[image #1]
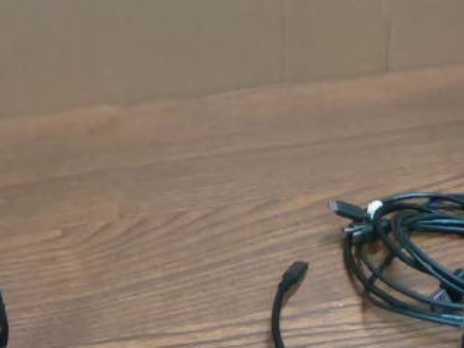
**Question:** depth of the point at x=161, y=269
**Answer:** Around 13.7 inches.

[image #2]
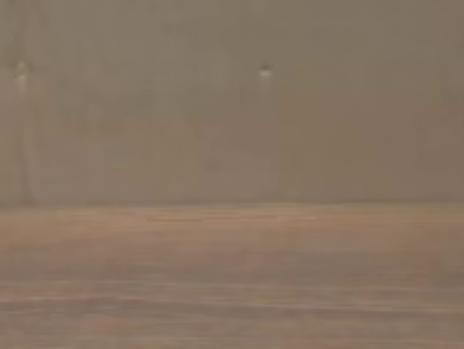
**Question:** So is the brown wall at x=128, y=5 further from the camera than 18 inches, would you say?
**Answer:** Yes.

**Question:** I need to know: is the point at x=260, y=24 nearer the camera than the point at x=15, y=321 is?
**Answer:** No.

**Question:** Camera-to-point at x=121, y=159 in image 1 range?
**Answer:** Approximately 19.3 inches.

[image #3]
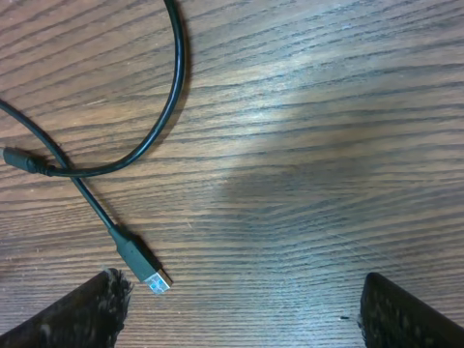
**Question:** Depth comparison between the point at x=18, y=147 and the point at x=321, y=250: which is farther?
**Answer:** Probably the point at x=18, y=147.

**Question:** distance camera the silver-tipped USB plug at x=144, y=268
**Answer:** 7.4 inches, roughly.

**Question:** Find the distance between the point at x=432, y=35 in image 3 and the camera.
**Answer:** The point at x=432, y=35 in image 3 sits about 5.2 inches away.

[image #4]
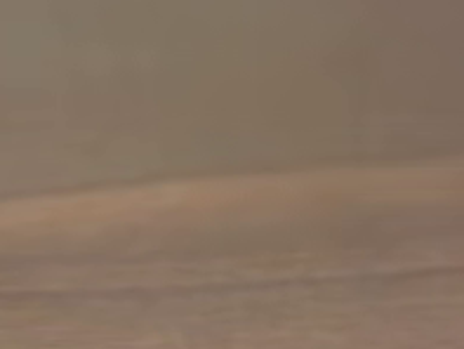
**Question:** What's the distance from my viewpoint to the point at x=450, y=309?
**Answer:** Close to 18.1 inches.

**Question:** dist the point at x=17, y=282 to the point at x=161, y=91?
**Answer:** The distance is about 7.9 inches.

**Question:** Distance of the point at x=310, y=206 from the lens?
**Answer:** 23.0 inches from the camera.

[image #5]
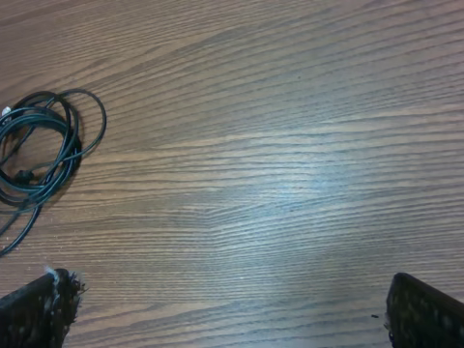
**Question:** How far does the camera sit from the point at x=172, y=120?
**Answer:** Around 13.6 inches.

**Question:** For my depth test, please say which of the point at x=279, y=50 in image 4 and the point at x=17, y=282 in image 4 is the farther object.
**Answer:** It would be the point at x=279, y=50 in image 4.

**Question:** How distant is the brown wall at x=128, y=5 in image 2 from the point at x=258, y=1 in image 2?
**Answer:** 3.8 inches or so.

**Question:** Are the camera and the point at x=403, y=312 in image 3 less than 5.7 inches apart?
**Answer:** Yes.

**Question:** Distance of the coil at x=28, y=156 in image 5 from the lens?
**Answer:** I'd say 15.3 inches.

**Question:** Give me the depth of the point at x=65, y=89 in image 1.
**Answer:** It's 23.5 inches away.

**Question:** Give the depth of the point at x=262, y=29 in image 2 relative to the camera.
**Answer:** 23.5 inches, roughly.

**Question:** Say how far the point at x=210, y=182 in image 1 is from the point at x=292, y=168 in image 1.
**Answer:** approx 3.2 inches

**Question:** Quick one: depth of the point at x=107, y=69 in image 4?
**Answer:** The depth is 23.7 inches.

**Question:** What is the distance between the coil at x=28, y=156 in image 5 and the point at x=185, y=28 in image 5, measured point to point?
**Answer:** Around 9.7 inches, point to point.

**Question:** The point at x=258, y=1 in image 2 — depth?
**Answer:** Maybe 23.2 inches.

